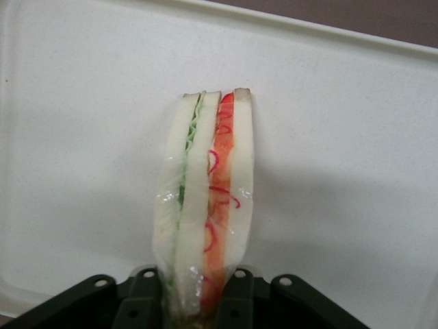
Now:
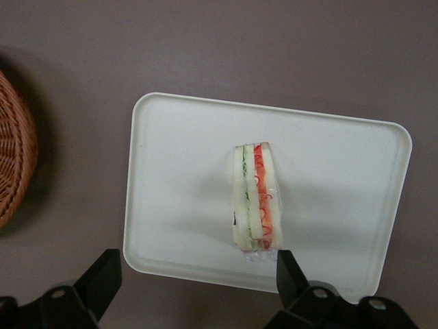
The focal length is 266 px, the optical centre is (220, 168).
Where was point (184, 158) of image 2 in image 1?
[87, 111]
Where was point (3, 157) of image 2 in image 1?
out of view
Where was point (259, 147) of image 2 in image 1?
[231, 96]
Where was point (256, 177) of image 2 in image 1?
[212, 153]
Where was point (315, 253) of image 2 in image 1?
hidden
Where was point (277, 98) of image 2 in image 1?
[273, 0]
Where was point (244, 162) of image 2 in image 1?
[194, 122]
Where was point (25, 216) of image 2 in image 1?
out of view
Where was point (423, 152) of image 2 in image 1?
out of view
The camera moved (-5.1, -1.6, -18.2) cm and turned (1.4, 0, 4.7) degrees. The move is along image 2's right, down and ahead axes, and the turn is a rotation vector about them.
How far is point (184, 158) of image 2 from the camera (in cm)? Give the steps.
Match in image 1: (87, 111)
Lens distortion: small
With the camera's turn undone = (87, 111) rotated by (-1.4, 0, -4.7) degrees = (84, 129)
Disparity in x = 84 - 184 = -100 px
Pixels from centre = 84 - 220 = -136 px
Depth = (focal length × move right - pixels from centre × move ahead) / disparity = (266 × (-5.1) - (-136) × (-18.2)) / (-100) = (-1356.6 - 2475.2) / (-100) = -3831.8 / (-100) = 38.3 cm
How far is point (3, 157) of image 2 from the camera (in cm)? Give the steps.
Match in image 1: out of view, so can't triangulate
Depth by eye ≈ 38.5 cm
